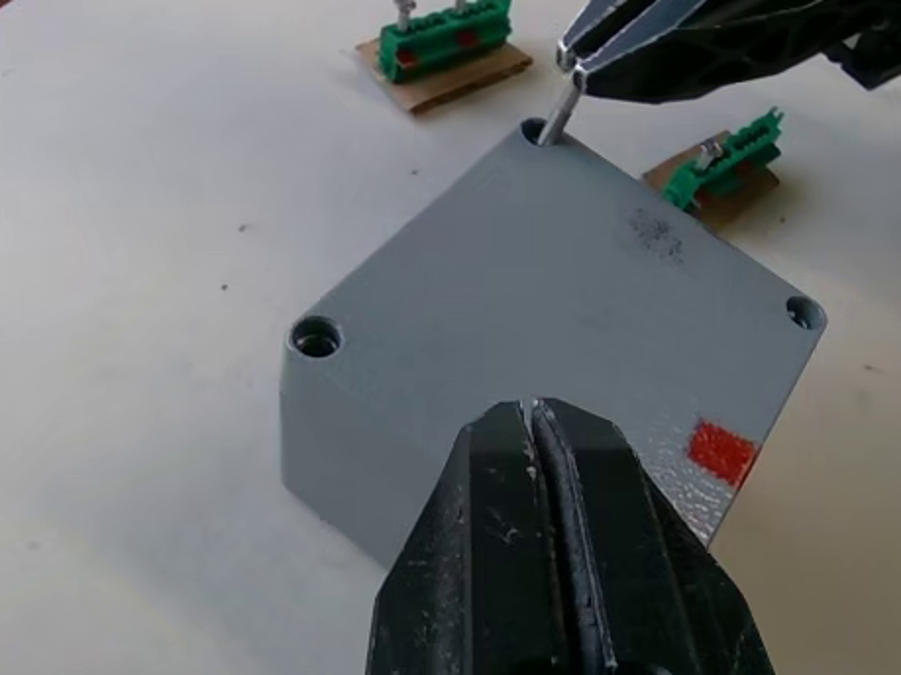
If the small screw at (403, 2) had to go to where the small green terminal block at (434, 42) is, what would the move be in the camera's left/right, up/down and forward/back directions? right 0.3 inches, down 0.2 inches, forward 0.5 inches
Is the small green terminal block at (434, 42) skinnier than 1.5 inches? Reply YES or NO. YES
